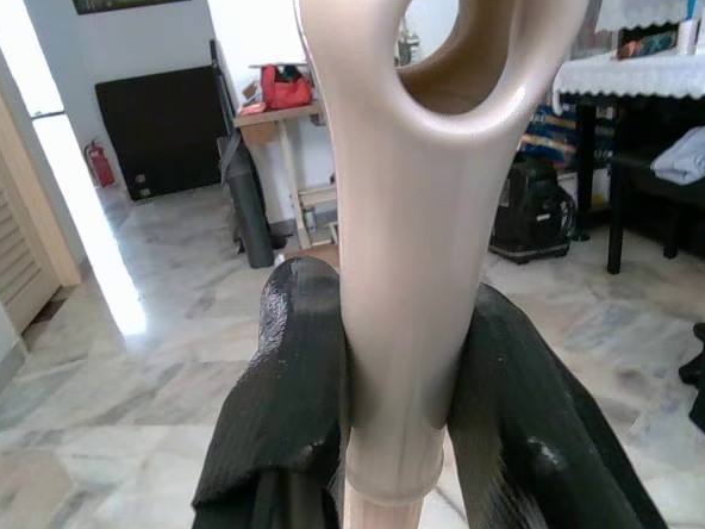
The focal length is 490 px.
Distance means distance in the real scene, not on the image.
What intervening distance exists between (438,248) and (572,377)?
0.082 feet

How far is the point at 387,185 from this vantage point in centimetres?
5.9

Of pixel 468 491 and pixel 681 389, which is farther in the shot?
pixel 681 389

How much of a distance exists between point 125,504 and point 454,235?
129.2 centimetres

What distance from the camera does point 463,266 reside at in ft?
0.219

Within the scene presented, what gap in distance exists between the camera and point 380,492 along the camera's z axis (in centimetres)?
10.5

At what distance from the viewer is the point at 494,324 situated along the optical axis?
0.070 m

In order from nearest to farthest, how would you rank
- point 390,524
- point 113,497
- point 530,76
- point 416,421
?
point 530,76 → point 416,421 → point 390,524 → point 113,497

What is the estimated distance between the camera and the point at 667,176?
4.381 ft

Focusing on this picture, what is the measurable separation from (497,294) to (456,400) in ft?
0.060

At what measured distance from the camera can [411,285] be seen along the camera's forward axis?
0.215 ft

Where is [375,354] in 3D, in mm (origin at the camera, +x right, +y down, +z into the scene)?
(4, 14, 74)

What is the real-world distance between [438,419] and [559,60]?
59mm

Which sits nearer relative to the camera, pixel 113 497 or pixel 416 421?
pixel 416 421

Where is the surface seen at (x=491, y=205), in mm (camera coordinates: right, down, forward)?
(18, -8, 64)

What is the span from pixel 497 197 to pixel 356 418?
4.5 cm

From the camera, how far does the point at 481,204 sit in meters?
0.062

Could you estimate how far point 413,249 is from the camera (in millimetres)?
63

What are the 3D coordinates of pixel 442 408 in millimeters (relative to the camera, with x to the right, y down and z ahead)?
(15, 24, 82)

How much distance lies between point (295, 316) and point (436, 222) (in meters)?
0.030

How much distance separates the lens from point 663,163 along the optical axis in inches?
52.35

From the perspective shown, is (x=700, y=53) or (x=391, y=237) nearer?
(x=391, y=237)

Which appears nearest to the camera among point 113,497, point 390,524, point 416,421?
point 416,421
